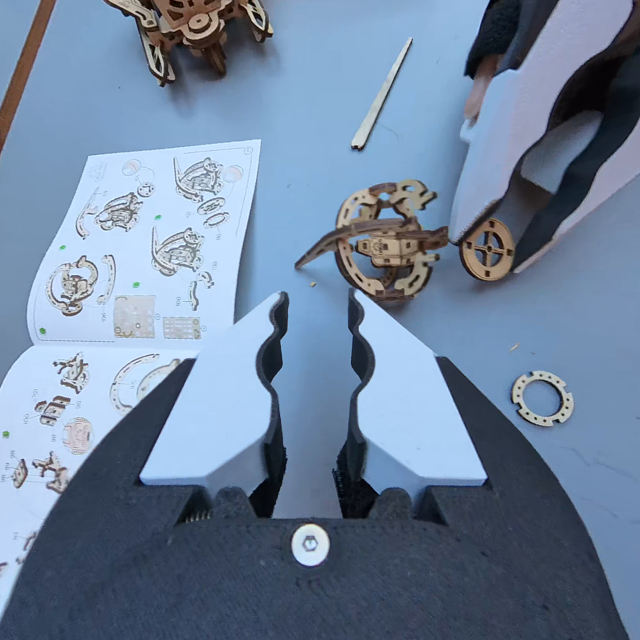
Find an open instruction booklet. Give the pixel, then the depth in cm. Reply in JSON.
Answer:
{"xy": [125, 271], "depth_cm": 20.2}

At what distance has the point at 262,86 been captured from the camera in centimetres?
24.0

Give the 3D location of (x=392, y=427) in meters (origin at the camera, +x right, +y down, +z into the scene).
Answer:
(0.017, 0.025, 0.073)

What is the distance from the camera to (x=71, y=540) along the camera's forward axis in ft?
0.178

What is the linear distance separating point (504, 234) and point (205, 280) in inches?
6.39

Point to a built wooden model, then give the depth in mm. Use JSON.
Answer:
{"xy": [183, 4], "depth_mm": 217}

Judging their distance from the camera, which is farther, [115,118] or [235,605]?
[115,118]

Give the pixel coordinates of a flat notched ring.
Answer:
[542,398]

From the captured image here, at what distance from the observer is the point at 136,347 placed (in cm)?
19.6

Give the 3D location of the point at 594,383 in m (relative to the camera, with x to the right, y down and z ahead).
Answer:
(0.132, 0.031, 0.152)

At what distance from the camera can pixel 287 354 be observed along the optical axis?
0.181 metres

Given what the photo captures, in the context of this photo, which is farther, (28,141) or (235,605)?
(28,141)

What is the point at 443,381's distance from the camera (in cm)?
8.5

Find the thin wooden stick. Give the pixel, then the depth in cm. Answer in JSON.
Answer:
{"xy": [383, 92], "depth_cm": 21.5}

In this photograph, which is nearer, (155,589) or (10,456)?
(155,589)

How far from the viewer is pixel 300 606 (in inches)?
1.72

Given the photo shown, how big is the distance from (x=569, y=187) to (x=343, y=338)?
0.125 metres

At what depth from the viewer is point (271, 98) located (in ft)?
0.772

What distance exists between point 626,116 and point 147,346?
10.10 inches

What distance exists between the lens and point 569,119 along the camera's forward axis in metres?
0.158

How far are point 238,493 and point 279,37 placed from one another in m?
0.317
